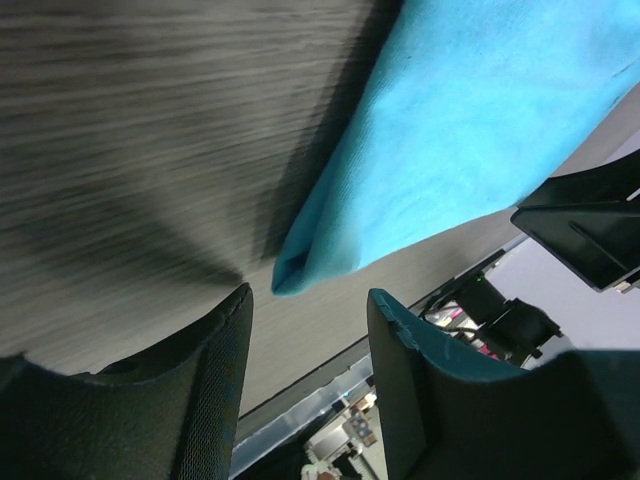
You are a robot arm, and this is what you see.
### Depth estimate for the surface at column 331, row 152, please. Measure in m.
0.119

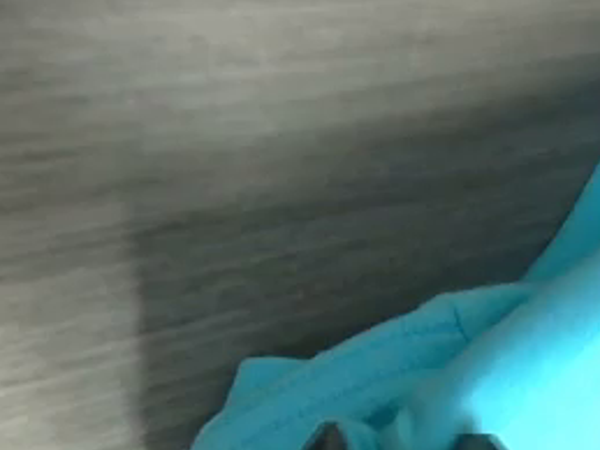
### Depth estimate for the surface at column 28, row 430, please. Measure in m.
0.182

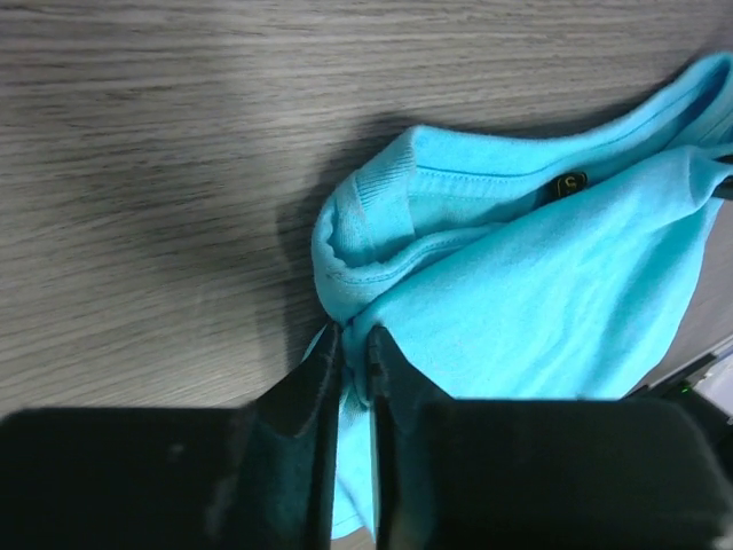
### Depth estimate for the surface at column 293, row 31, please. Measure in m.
0.098

